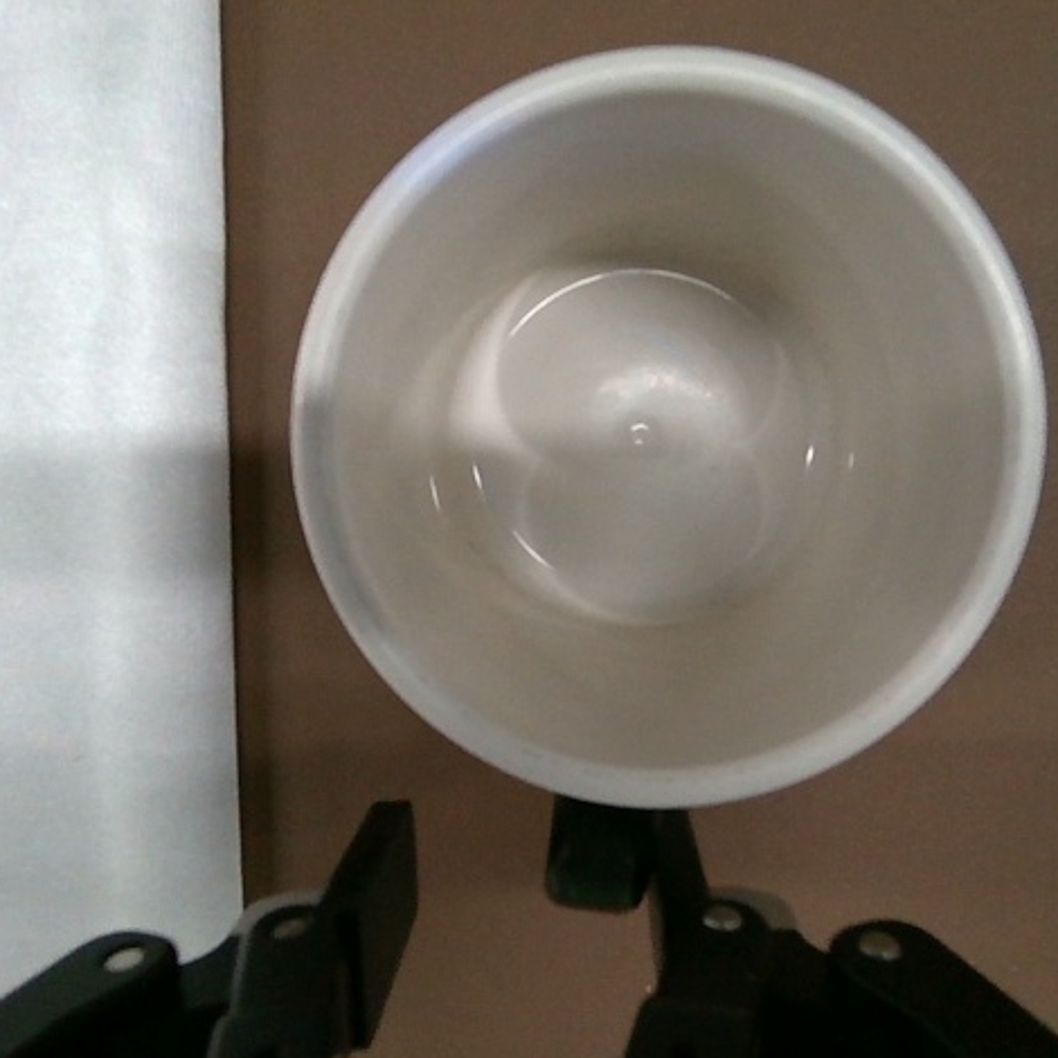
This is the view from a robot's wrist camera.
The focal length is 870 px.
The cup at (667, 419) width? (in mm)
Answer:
Just about 96 millimeters.
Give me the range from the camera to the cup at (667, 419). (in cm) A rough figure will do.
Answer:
19 centimeters.
